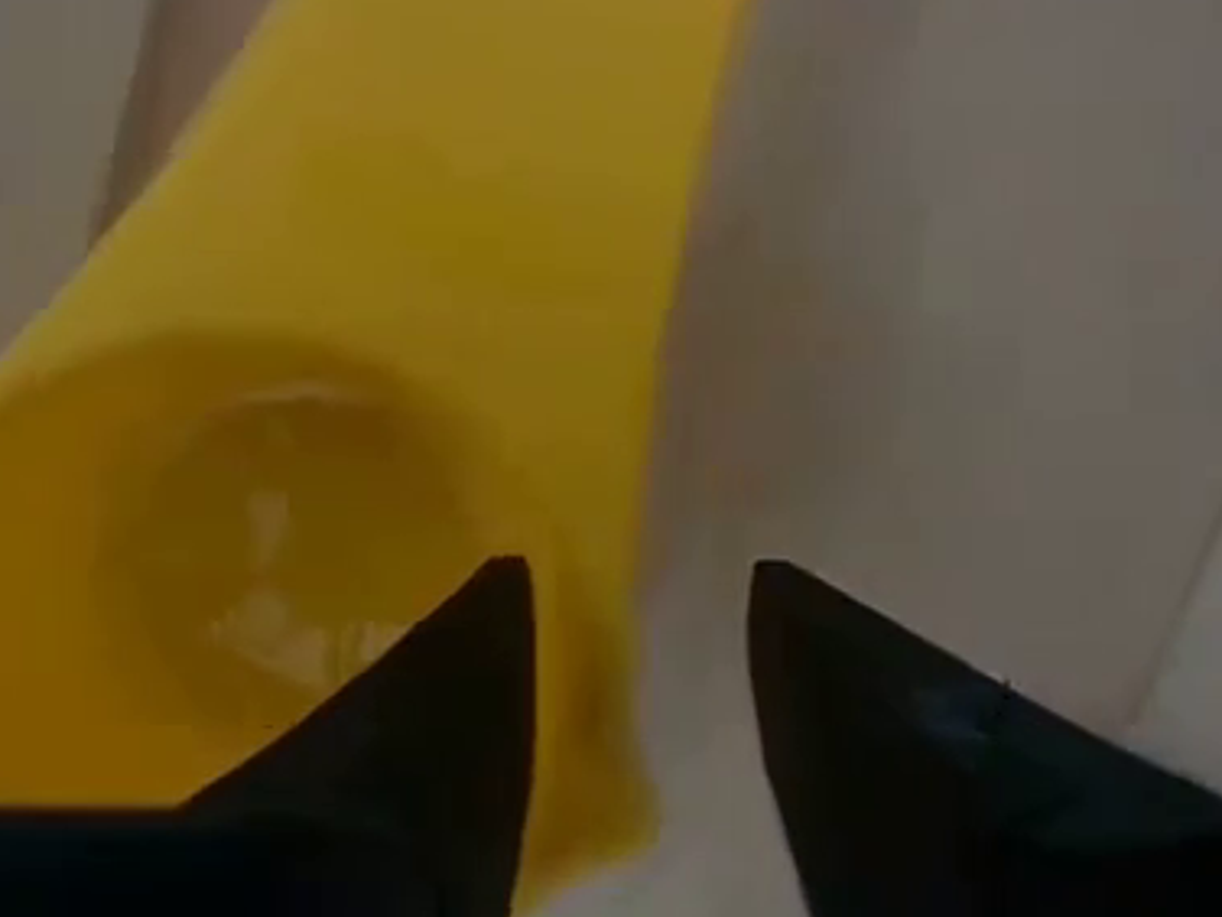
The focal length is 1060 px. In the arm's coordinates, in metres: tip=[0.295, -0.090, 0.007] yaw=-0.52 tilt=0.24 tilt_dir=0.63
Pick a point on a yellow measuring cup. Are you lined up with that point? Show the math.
Yellow measuring cup: at (281, 541)
Where the gripper would land: (631, 573)
Offset right in the picture ≈ -0.039 m
Offset up in the picture ≈ 0.008 m
Picture right, in the arm's axes = (cos(yaw), sin(yaw)) = (cos(-0.52), sin(-0.52)) = (0.868, -0.497)
Picture up, in the arm's axes = (-sin(yaw), cos(yaw)) = (0.497, 0.868)
Move = offset right × picture right + offset up × picture up = -0.039 × (0.868, -0.497) + 0.008 × (0.497, 0.868) = (-0.030, 0.026) m
New position = tip + move = (0.295, -0.090) + (-0.030, 0.026) = (0.265, -0.064) m
Length of the move = √((-0.030)² + 0.026²) = 0.040 m
Lined up (within 0.02 m)? 0.040 ≥ 0.02, so no
